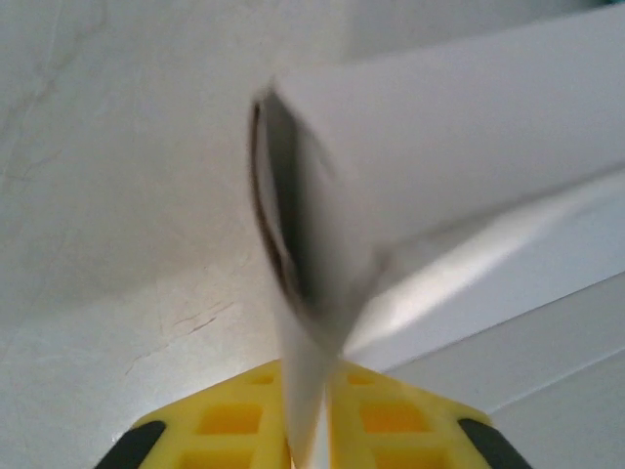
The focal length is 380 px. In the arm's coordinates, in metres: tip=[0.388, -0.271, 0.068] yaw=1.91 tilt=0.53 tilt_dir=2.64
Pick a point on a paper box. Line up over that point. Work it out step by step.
Paper box: at (439, 146)
Going straight down, the gripper lands at: (258, 324)
Error right in the picture ≈ 0.070 m
Error up in the picture ≈ 0.062 m
Picture right, in the arm's axes = (cos(yaw), sin(yaw)) = (cos(1.91), sin(1.91)) = (-0.333, 0.943)
Picture up, in the arm's axes = (-sin(yaw), cos(yaw)) = (-0.943, -0.333)
Move = error right · picture right + error up · picture up = 0.070 · (-0.333, 0.943) + 0.062 · (-0.943, -0.333) = (-0.082, 0.045) m
New position = tip + move = (0.388, -0.271) + (-0.082, 0.045) = (0.306, -0.226) m
Distance to move = √((-0.082)² + 0.045²) = 0.094 m
Lined up already (within 0.02 m)? 0.094 ≥ 0.02, so no
